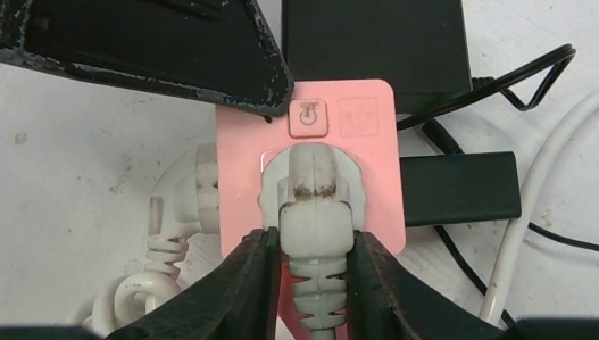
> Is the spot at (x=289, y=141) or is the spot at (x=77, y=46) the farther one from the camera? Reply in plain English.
The spot at (x=289, y=141), it's more distant.
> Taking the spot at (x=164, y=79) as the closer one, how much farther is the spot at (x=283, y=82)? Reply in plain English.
Roughly 2.6 cm.
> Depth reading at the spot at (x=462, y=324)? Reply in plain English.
I'd estimate 7.4 cm.
